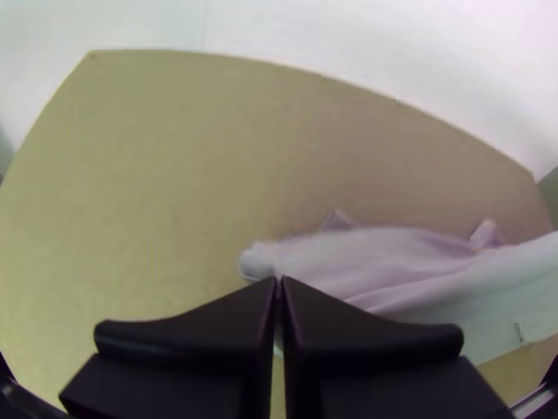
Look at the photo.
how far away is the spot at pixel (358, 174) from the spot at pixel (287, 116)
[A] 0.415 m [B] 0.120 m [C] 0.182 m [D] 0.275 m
[B]
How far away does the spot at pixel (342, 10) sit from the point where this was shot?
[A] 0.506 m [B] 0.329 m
[B]
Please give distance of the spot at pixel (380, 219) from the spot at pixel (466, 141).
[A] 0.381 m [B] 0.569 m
[A]
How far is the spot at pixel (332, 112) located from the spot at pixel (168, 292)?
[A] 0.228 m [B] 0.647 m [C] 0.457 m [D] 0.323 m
[D]
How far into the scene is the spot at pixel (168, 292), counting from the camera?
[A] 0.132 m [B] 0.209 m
[B]
